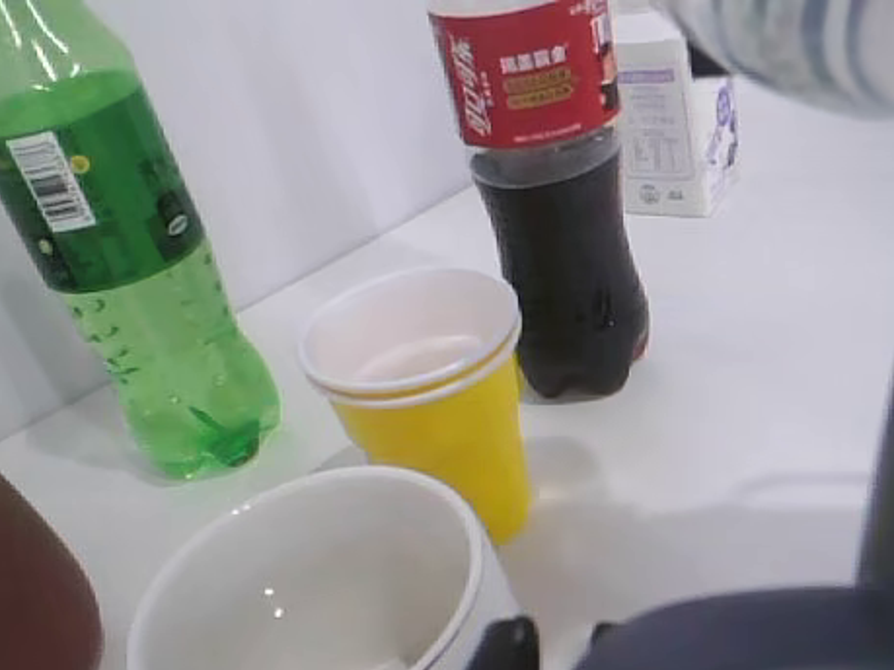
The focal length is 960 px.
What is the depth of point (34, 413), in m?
0.47
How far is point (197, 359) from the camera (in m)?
0.39
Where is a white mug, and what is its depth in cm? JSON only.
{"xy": [297, 614], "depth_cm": 25.9}
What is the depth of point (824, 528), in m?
0.32
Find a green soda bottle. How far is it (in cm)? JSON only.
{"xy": [113, 234], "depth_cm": 34.3}
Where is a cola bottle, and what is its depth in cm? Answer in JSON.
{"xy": [552, 197], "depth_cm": 35.9}
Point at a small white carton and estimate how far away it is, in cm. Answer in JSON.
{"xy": [672, 135], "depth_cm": 50.8}
